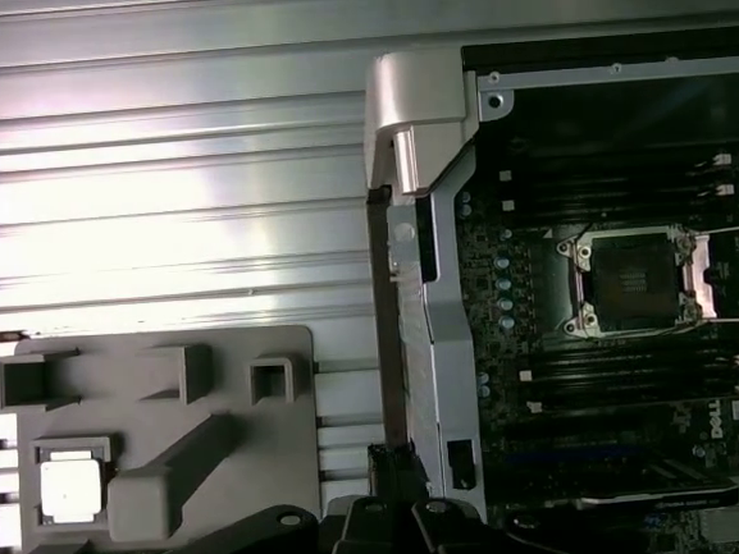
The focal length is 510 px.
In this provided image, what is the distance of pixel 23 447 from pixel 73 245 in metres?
0.153

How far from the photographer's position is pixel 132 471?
0.231 metres

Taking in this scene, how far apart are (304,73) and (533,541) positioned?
1.164 ft

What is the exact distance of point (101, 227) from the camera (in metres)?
0.371

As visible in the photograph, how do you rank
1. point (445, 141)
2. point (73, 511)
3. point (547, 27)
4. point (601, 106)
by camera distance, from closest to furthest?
1. point (445, 141)
2. point (601, 106)
3. point (73, 511)
4. point (547, 27)

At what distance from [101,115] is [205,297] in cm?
15.8

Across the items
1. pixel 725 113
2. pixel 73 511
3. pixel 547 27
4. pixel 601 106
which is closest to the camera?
pixel 601 106

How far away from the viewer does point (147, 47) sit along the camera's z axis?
378 mm

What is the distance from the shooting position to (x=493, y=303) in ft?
1.158

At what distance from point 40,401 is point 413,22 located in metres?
0.378

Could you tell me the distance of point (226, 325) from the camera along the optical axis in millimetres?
369

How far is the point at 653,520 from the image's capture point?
1.134ft

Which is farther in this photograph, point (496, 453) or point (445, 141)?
point (496, 453)

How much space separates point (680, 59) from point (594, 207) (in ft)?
0.507

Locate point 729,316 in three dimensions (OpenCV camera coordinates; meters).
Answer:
(0.251, 0.028, 0.357)

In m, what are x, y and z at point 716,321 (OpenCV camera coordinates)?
(0.241, 0.031, 0.355)

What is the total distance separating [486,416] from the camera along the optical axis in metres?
0.350

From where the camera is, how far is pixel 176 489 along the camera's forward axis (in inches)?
9.20

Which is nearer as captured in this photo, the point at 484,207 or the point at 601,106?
the point at 601,106

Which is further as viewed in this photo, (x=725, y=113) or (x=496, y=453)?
(x=496, y=453)

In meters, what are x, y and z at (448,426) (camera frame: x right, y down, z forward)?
(0.031, 0.060, 0.201)

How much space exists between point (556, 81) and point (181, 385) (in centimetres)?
27.3

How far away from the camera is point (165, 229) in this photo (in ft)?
1.219
